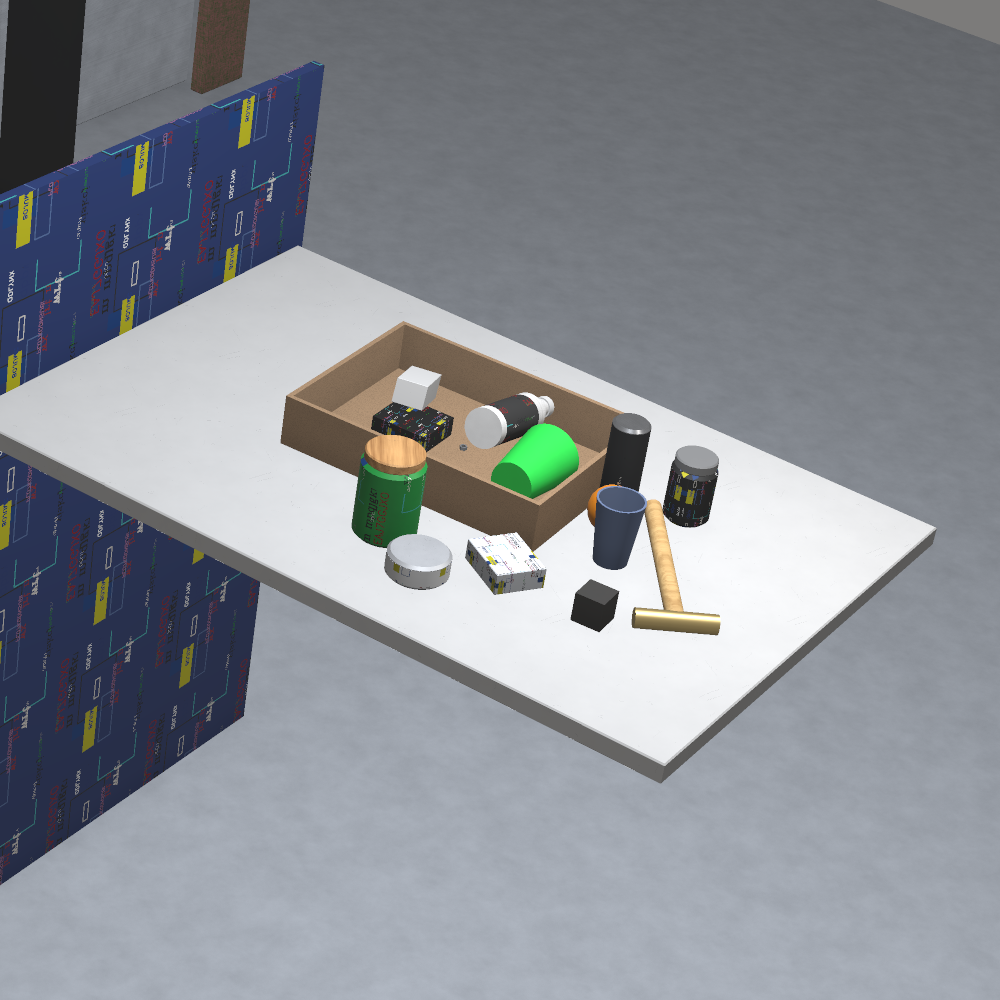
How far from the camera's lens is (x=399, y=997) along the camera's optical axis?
439.4 cm

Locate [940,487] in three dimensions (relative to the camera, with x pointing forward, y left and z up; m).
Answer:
(5.978, -0.909, 0.026)

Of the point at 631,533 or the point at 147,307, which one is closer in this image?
the point at 631,533

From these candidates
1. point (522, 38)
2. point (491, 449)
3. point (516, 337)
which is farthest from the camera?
point (522, 38)

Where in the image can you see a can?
(418,562)

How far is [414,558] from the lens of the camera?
3693 mm

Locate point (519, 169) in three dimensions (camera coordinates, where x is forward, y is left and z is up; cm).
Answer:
(700.5, -4.7, 79.9)

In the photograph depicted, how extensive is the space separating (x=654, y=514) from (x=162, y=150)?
864 millimetres

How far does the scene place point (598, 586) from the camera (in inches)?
145.17

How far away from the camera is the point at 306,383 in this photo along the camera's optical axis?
3.955 m

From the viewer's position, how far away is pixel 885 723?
17.105 ft

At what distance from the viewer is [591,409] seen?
4034 mm

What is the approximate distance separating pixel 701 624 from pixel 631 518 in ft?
0.569

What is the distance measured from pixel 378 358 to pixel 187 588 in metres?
0.685

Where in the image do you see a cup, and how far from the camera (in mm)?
(616, 525), 3760 mm

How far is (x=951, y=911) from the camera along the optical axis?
477.4cm

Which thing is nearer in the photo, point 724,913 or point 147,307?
point 147,307

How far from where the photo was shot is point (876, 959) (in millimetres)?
4639

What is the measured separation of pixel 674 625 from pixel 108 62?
11.723 ft
